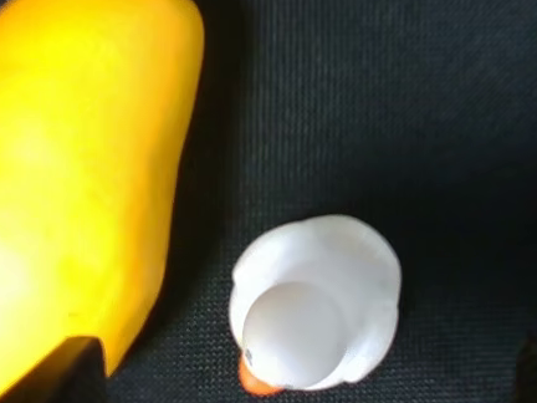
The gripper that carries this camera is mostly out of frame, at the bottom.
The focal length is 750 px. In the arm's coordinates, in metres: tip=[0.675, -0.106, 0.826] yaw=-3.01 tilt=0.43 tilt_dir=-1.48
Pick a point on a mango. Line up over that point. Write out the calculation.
Mango: at (42, 173)
Spot straight below the gripper: (293, 333)
Offset right in the image: about -0.054 m
Offset up in the image: about 0.038 m
Image right, in the arm's axes = (cos(yaw), sin(yaw)) = (cos(-3.01), sin(-3.01)) = (-0.991, -0.131)
Image up, in the arm's axes = (-sin(yaw), cos(yaw)) = (0.131, -0.991)
Move = offset right * image right + offset up * image up = -0.054 * (-0.991, -0.131) + 0.038 * (0.131, -0.991) = (0.058, -0.031) m
Target = tip + move = (0.675, -0.106) + (0.058, -0.031) = (0.733, -0.137) m
Distance to move = sqrt(0.058^2 + (-0.031)^2) = 0.066 m
Already lined up (within 0.02 m)? 0.066 >= 0.02, so no
